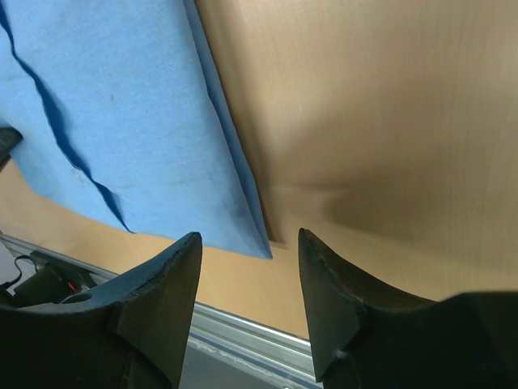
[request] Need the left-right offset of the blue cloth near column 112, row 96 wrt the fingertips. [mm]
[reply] left: 71
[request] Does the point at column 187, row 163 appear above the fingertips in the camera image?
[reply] yes
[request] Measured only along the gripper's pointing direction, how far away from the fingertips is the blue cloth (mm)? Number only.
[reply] 63
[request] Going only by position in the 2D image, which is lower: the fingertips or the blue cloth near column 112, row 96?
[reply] the fingertips
